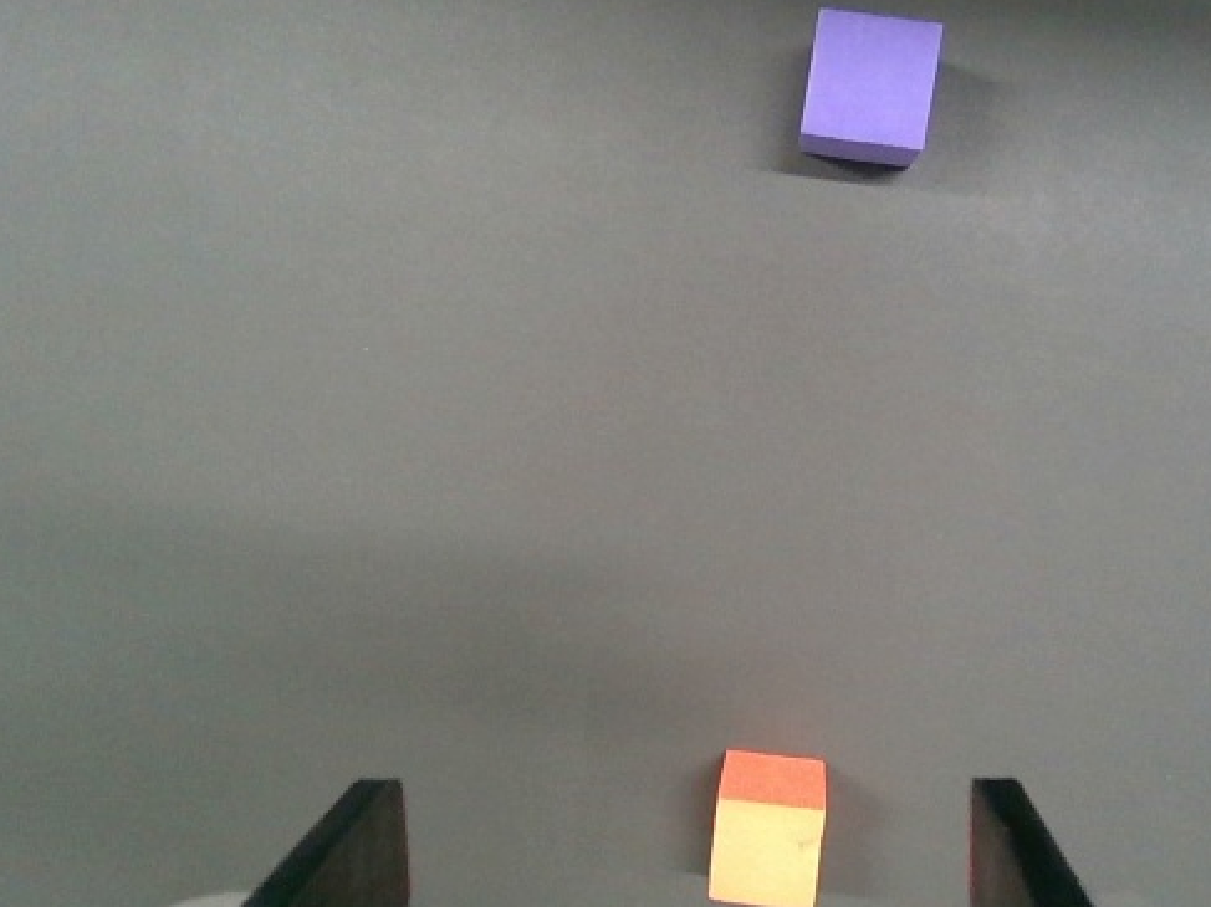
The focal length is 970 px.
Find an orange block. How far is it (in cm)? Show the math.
Position in the image: (769, 828)
Endpoints: (711, 824), (822, 837)
Apparent size = √((822 − 711)² + (837 − 824)²) = 112 px
True size ≈ 6.2 cm
Distance = focal length × true size ÷ apparent size = 970 × 6.2 ÷ 112 = 53.7 cm
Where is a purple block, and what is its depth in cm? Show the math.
Position in the image: (874, 83)
Endpoints: (805, 80), (933, 98)
Apparent size = √((933 − 805)² + (98 − 80)²) = 129 px
True size ≈ 6.4 cm
Distance = focal length × true size ÷ apparent size = 970 × 6.4 ÷ 129 = 48.1 cm
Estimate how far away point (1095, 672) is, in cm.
56.6
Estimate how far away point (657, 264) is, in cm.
54.7
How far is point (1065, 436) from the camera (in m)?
0.545
